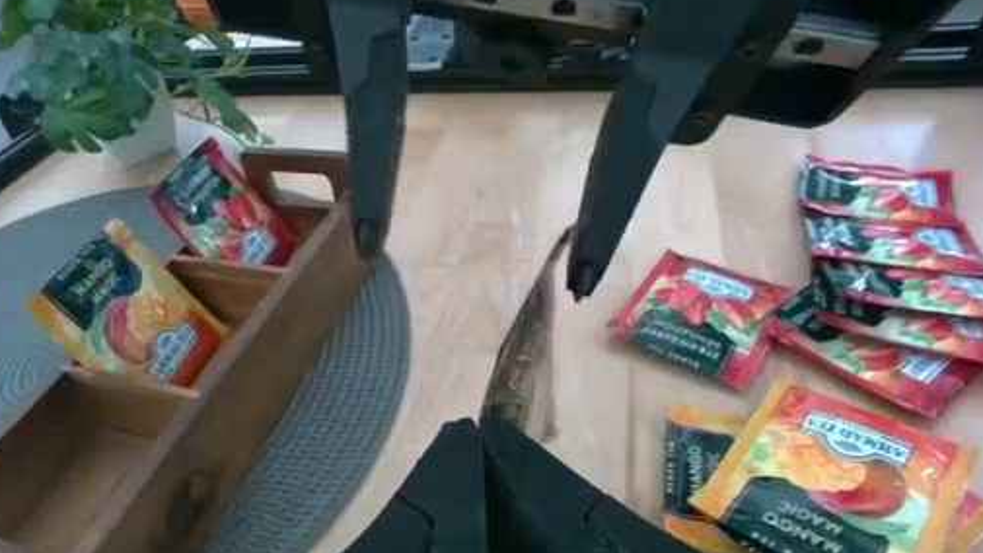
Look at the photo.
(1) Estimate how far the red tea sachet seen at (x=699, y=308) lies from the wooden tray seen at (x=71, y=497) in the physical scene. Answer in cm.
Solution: Roughly 29.5 cm.
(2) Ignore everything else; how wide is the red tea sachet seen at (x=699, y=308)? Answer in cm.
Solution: The red tea sachet seen at (x=699, y=308): about 6.3 cm.
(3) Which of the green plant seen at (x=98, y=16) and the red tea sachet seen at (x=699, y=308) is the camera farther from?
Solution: The more distant is the green plant.
